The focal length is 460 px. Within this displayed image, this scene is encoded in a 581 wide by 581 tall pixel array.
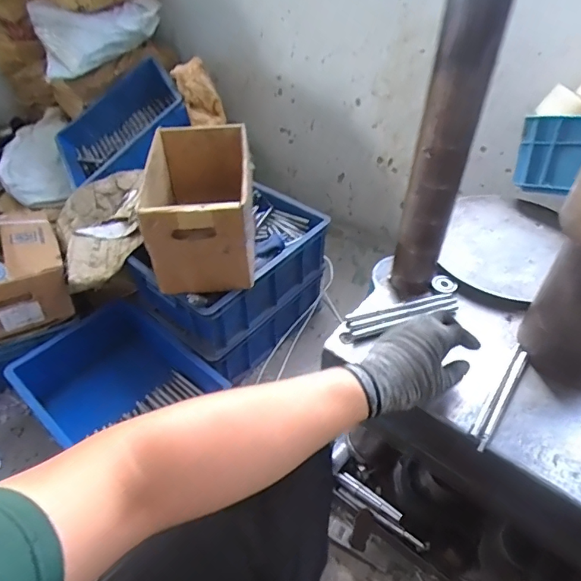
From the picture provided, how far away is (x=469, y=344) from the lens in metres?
0.539

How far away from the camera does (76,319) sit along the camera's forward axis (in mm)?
1046

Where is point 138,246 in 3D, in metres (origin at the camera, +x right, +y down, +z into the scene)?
(-0.332, -0.097, 1.013)

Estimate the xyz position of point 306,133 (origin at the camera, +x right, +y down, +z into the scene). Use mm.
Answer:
(48, -475, 1402)

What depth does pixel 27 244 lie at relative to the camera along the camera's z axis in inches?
41.66

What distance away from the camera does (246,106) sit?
1.492 metres

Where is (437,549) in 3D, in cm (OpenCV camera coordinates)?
(25.1, 44.1, 78.6)

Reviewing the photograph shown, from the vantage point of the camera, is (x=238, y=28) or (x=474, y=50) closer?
(x=474, y=50)

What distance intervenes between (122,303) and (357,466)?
63.3 centimetres

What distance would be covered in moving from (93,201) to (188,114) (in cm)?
33.9

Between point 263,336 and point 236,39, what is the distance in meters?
0.888

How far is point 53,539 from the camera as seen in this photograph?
0.957 ft

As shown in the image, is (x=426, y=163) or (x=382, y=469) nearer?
(x=426, y=163)

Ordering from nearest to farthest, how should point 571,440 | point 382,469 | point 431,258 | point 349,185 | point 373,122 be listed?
point 571,440 < point 431,258 < point 382,469 < point 373,122 < point 349,185

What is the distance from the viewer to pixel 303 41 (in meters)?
1.252

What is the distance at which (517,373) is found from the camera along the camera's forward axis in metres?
0.583

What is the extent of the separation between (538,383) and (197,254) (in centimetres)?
57.9

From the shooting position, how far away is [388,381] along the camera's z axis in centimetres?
48.7

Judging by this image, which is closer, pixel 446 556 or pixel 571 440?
pixel 571 440

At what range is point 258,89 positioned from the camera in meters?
1.435

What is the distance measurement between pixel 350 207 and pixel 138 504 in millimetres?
1212

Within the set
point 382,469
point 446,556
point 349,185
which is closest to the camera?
point 446,556

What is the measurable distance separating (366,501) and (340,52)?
104.3 centimetres
